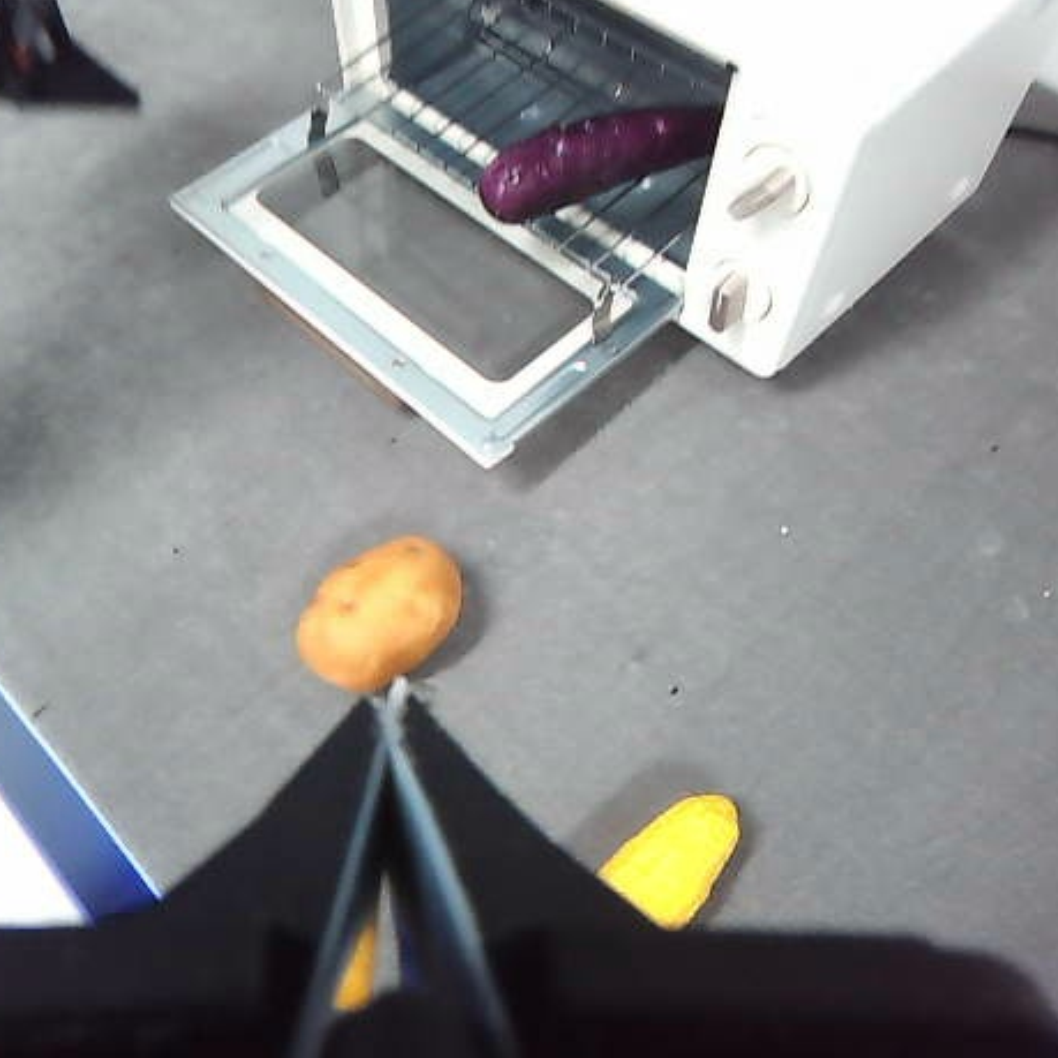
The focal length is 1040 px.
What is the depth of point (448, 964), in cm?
8.7
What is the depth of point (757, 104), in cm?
46.4
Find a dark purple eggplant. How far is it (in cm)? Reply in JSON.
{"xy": [561, 167], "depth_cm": 54.6}
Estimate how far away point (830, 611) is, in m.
0.546
